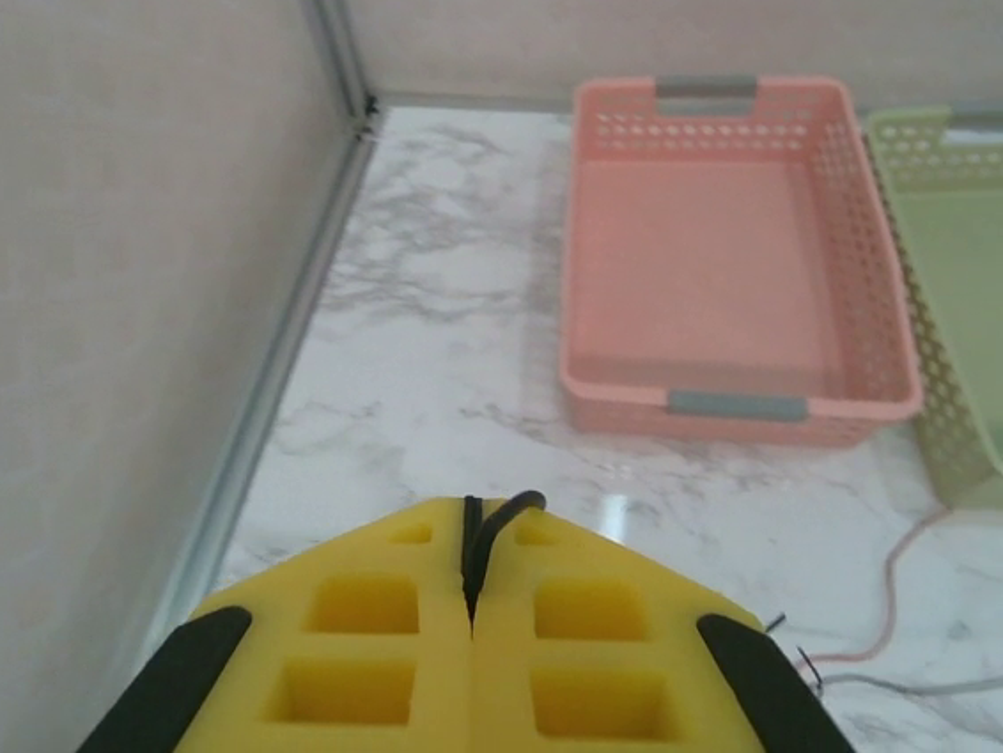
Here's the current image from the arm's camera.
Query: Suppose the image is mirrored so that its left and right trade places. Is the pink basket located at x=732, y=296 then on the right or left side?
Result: left
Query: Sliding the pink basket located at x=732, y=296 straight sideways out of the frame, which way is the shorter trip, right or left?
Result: right
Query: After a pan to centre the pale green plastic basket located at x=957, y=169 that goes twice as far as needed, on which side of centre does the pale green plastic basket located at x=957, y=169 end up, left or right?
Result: left
